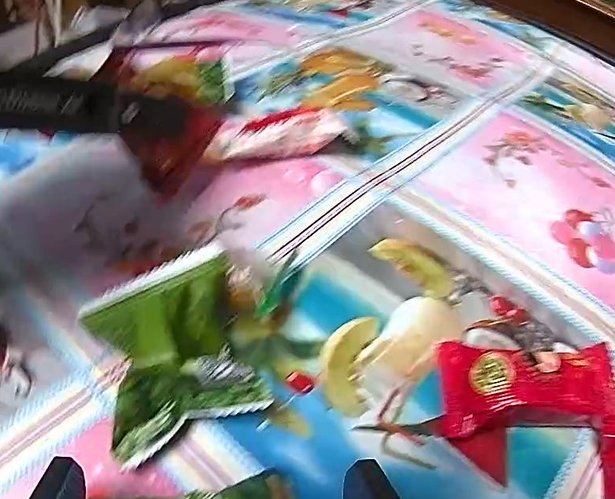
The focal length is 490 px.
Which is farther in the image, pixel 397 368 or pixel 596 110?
pixel 596 110

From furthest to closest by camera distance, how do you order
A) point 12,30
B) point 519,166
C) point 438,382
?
1. point 12,30
2. point 519,166
3. point 438,382

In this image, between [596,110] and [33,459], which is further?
[596,110]

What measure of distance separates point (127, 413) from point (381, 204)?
14.4 centimetres

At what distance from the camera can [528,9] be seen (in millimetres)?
993

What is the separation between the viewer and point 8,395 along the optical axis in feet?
0.465

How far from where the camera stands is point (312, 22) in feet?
1.354

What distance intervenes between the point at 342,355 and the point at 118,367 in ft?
0.254

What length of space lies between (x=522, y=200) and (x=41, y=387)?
0.234 meters

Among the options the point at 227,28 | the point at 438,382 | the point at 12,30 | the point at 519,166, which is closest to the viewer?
the point at 438,382

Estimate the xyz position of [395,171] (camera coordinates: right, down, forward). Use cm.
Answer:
(4.5, -4.0, 24.3)

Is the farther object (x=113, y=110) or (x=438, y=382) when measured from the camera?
(x=438, y=382)

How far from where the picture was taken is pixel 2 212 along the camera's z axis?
215 mm

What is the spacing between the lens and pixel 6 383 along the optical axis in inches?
5.71

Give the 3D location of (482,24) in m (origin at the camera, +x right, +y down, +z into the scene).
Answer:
(0.184, -0.231, 0.438)

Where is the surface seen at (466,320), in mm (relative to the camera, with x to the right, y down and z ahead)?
(61, 25, 178)

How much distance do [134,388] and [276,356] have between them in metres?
0.051

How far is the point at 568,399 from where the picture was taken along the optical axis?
0.137 metres

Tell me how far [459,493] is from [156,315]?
0.108 metres

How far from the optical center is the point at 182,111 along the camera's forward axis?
19.2 cm

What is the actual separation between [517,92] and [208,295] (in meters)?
0.305

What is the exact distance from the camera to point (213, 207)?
0.217 meters

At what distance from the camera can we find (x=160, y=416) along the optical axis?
13.1 centimetres
